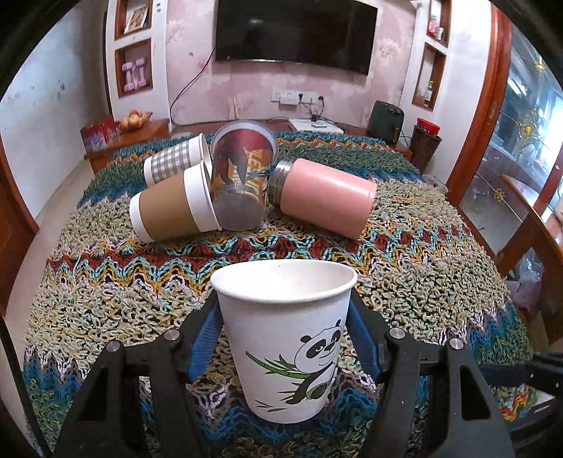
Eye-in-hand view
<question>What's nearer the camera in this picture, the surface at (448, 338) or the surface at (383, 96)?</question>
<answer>The surface at (448, 338).</answer>
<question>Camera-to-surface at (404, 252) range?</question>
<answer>0.224 meters.</answer>
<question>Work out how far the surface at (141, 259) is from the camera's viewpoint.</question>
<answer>0.183 meters.</answer>
